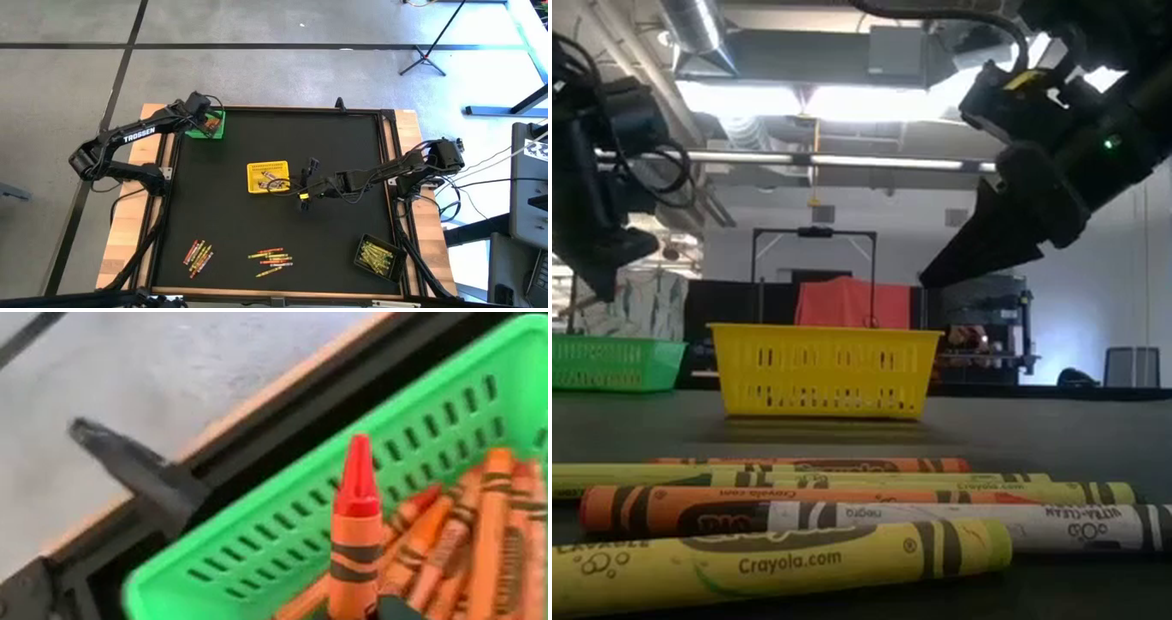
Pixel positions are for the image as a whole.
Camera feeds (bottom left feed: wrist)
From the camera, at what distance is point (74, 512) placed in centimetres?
131.6

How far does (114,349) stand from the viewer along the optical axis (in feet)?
4.722

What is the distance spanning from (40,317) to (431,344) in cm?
157.7

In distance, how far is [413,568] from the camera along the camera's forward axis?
18.8 cm

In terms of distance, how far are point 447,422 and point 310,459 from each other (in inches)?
1.75

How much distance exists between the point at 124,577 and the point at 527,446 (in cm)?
16.1

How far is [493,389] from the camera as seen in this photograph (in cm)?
17.3

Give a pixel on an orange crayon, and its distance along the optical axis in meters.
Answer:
(352, 554), 0.095 meters

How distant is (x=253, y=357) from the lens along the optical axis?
1.274 m

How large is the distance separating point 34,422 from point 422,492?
4.702 ft

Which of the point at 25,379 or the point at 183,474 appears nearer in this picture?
the point at 183,474

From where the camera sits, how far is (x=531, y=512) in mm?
183

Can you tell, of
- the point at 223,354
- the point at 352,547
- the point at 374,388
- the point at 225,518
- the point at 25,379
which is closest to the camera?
the point at 352,547

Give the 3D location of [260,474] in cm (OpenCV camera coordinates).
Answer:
(-0.6, 0.4, 22.2)

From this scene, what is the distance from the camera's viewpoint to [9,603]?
0.237 m

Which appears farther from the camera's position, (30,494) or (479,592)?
(30,494)

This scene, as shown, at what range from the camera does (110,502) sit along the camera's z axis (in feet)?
0.780

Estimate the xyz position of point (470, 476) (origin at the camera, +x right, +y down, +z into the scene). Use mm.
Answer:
(68, 4, 195)
